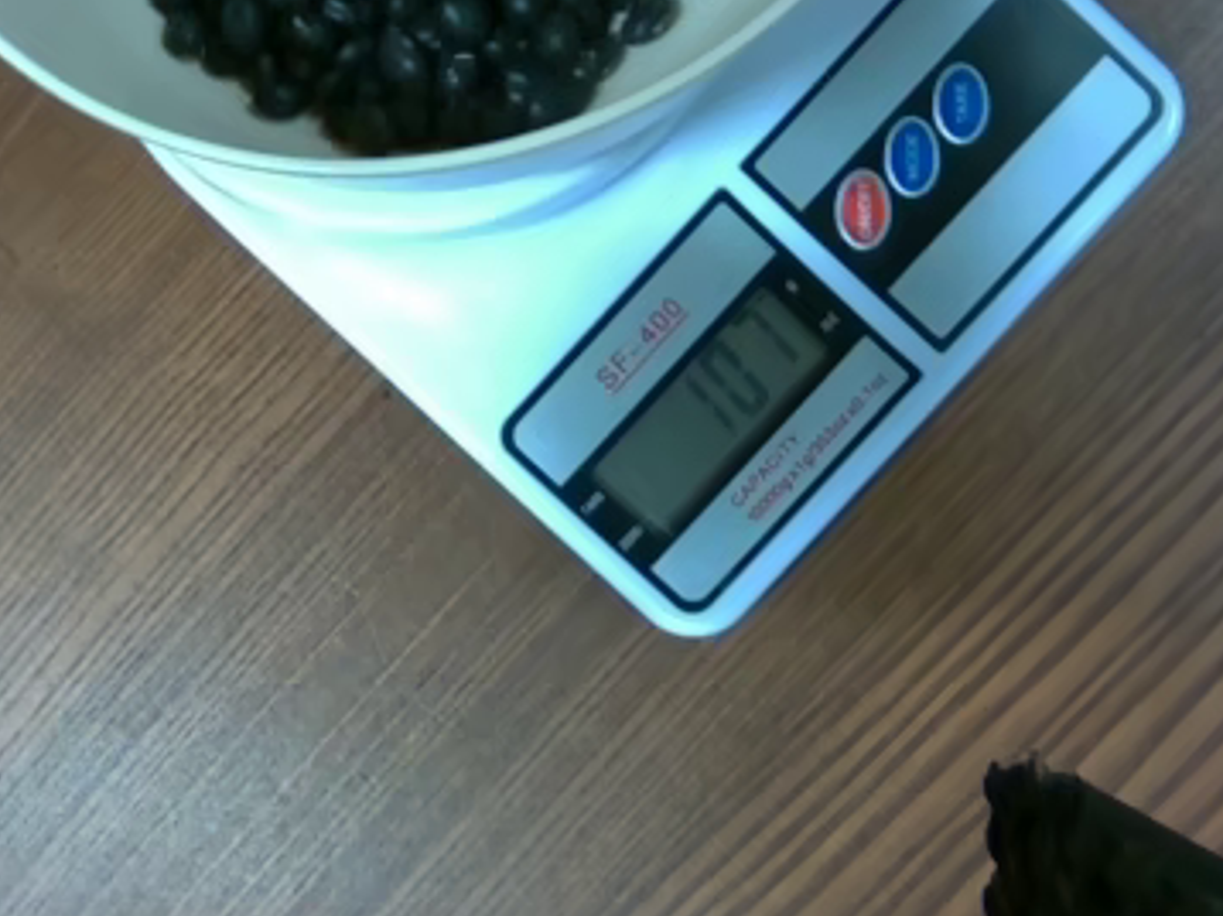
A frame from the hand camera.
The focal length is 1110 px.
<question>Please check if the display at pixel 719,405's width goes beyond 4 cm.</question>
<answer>no</answer>
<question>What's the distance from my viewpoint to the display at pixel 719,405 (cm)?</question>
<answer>22.3 cm</answer>
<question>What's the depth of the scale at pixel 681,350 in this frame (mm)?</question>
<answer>223 mm</answer>
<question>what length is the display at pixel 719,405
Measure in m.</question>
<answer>0.051 m</answer>
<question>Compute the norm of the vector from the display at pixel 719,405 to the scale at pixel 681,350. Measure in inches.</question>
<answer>0.5 in</answer>
